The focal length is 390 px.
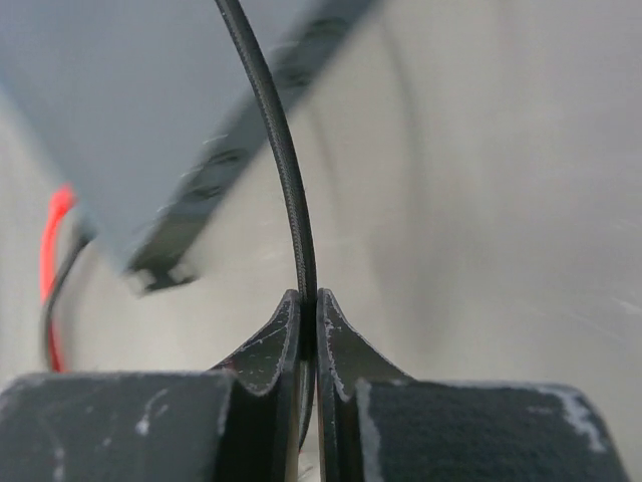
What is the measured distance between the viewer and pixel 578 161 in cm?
16.5

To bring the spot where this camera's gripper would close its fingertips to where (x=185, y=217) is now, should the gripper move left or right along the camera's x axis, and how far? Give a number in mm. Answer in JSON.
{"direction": "left", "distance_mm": 74}

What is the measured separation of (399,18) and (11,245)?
359mm

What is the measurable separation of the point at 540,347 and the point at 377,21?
17.4 centimetres

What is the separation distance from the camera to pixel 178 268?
0.25 meters

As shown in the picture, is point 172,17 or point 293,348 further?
point 172,17

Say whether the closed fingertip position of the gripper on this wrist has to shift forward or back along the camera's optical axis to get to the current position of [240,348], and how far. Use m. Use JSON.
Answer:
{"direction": "back", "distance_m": 0.059}

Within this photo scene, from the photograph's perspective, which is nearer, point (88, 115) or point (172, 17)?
point (172, 17)

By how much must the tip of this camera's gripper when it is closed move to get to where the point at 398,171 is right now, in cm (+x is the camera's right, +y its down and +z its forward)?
(4.2, -5.7, 4.7)

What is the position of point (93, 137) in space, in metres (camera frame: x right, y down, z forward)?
(-0.131, -0.062, 0.224)

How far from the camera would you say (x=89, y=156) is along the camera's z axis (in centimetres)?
22.7

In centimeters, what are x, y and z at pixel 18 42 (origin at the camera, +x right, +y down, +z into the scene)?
(-19.0, -12.7, 24.5)

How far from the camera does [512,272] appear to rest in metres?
0.18

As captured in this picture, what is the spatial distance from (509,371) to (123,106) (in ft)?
0.78

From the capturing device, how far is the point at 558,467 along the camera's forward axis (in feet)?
0.10

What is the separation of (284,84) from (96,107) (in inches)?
4.40

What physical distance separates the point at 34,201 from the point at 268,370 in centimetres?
33.8

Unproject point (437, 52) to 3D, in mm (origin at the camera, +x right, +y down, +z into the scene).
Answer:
(55, -91, 185)

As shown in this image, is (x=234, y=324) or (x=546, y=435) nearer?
(x=546, y=435)

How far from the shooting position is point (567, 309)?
17.0 cm

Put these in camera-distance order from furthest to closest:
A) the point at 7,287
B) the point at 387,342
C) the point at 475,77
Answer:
the point at 7,287, the point at 387,342, the point at 475,77

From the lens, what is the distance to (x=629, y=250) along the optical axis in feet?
0.52

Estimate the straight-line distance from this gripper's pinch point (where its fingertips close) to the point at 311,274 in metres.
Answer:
0.02

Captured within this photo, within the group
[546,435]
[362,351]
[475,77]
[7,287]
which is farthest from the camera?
[7,287]

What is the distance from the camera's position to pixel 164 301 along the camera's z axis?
0.886 feet

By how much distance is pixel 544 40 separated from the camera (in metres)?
0.17
